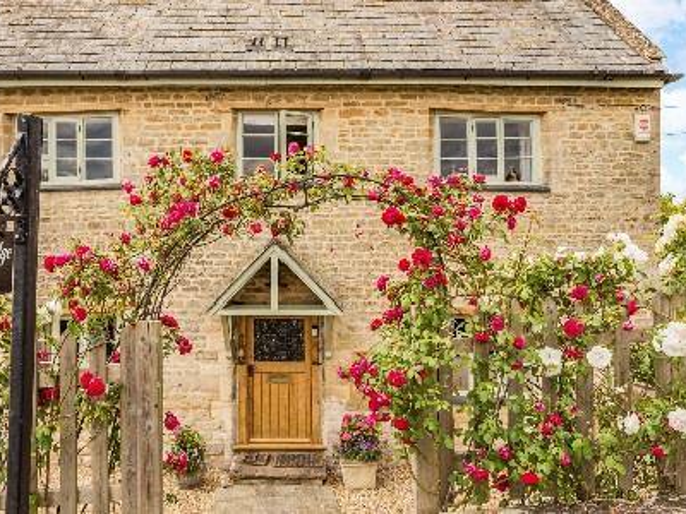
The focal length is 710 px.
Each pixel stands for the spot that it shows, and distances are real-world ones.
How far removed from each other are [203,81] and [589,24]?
6.17m

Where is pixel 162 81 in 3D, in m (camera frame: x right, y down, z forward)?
(-2.51, -2.44, 9.64)

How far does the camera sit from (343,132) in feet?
33.0

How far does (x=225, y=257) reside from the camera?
9.94m

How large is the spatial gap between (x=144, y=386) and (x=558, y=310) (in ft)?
9.13

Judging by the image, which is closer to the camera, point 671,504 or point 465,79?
point 671,504

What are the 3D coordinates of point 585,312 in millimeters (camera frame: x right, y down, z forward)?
(1647, 381, 5011)

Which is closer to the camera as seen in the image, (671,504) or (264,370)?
(671,504)

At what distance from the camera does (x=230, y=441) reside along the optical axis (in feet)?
32.6

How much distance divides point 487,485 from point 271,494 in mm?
4589

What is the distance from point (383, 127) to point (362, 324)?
2814 millimetres

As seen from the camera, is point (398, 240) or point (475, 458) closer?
point (475, 458)

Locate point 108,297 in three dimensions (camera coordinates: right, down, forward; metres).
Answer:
(-1.64, 0.28, 4.83)

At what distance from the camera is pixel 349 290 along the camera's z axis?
10.1m

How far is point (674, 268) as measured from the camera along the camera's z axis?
17.0 feet

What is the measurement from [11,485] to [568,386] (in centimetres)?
346

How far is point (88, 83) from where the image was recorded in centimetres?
955

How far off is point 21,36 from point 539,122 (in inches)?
305

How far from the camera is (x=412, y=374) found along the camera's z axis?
4.58m

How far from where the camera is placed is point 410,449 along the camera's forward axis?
4909 mm

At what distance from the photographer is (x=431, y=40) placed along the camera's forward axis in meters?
10.7
